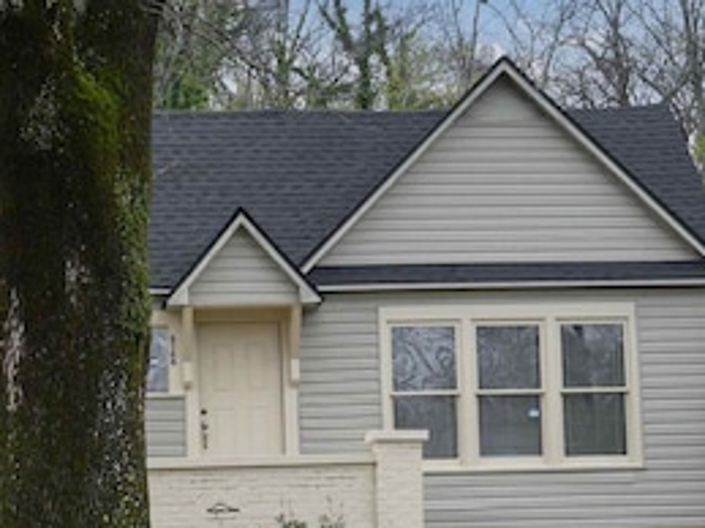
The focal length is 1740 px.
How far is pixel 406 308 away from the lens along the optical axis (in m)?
19.2

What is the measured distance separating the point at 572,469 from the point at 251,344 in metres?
3.75

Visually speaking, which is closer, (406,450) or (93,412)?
(93,412)

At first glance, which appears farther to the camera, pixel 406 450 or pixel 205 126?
pixel 205 126

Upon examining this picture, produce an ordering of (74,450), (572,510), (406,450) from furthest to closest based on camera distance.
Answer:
(572,510) → (406,450) → (74,450)

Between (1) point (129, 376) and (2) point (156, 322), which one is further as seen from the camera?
(2) point (156, 322)

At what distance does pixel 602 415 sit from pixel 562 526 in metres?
1.33

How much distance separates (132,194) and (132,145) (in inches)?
11.8

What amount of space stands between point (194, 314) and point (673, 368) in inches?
208

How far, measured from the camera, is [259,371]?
19320 millimetres

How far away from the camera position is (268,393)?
19237 millimetres

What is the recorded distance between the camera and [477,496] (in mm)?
18817

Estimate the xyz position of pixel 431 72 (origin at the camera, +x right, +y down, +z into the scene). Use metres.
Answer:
(1.92, -4.71, 43.49)

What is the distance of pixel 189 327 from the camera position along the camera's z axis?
1881 cm

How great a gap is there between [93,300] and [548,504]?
31.7 feet

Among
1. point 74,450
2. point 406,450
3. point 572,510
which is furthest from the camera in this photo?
point 572,510

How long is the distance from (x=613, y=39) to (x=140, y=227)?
3561cm

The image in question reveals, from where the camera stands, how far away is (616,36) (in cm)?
4489

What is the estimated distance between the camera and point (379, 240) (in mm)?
19326

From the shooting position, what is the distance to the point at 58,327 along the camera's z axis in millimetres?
10131

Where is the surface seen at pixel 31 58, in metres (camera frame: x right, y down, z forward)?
(-1.84, -1.18, 9.92)

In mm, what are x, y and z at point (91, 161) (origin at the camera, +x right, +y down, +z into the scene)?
(-1534, -601, 10195)

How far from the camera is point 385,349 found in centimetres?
1911
